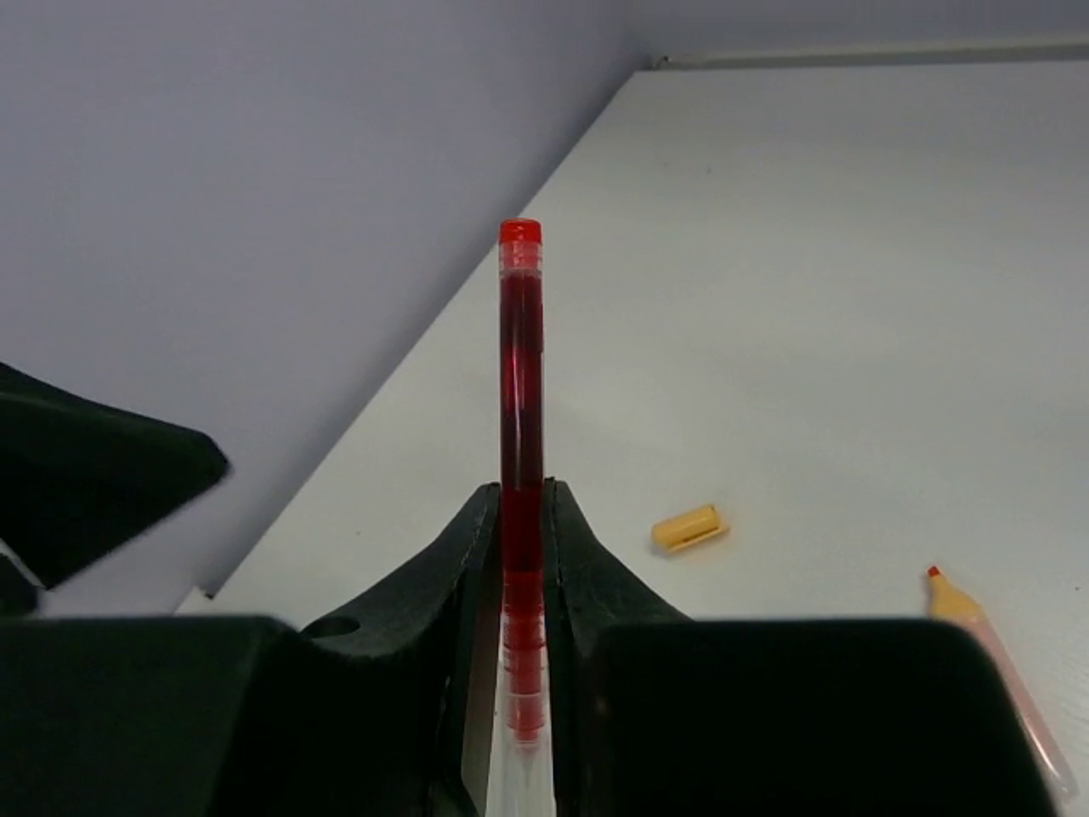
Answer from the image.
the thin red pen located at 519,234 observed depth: 14.3 centimeters
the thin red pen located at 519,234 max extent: 11.0 centimeters
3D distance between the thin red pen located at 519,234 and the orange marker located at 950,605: 28.8 centimeters
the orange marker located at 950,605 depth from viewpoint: 31.2 centimeters
